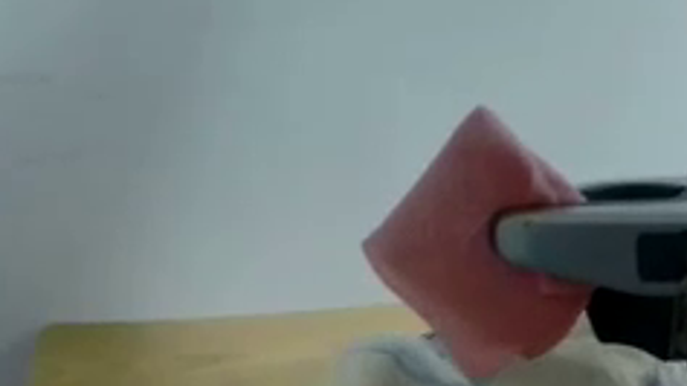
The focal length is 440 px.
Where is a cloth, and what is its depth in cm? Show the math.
Pixel: (468, 233)
Edges: (419, 180), (570, 332)
Span in the image = √((570 - 419)² + (332 - 180)²) = 214 px
Physical span ≈ 9.9 cm
Distance = focal length × physical span / span in the image = 440 × 9.9 / 214 = 20.4 cm
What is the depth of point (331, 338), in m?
0.478
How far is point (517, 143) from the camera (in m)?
0.177
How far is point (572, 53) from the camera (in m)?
0.648
